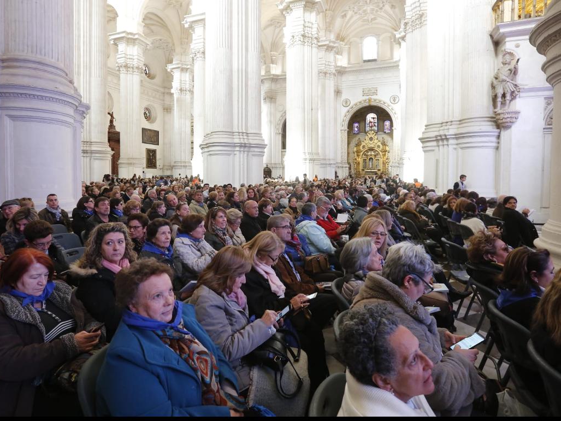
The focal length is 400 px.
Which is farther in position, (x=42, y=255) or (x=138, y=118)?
(x=138, y=118)

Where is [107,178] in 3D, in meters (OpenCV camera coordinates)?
(-6.85, -1.27, 15.59)

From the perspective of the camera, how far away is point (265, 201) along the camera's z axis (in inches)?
271

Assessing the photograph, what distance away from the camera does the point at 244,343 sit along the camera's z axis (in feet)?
8.04

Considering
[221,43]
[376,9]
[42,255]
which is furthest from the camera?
[376,9]

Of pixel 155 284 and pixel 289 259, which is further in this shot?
pixel 289 259

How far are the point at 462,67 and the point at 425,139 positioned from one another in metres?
2.86

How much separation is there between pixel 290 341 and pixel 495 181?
11413 millimetres

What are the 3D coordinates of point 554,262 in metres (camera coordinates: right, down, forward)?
(2.54, 0.48, 3.88)

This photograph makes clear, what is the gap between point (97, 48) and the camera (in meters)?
14.8

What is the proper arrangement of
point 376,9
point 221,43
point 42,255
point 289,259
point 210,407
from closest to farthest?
point 210,407, point 42,255, point 289,259, point 221,43, point 376,9

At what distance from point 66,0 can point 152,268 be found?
7.63m

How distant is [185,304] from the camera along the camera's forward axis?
7.93 ft

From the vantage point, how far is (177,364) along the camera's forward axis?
1.86 metres

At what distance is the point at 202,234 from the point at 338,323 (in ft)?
7.45

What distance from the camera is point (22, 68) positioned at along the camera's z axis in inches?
251

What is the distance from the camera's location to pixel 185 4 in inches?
1296

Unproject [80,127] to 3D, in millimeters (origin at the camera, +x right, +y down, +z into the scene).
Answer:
(-4302, -1792, 8421)

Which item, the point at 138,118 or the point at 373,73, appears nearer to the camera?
the point at 138,118

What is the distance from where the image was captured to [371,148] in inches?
1655

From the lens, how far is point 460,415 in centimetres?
214

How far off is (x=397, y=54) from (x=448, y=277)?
36832mm

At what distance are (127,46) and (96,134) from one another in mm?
11359
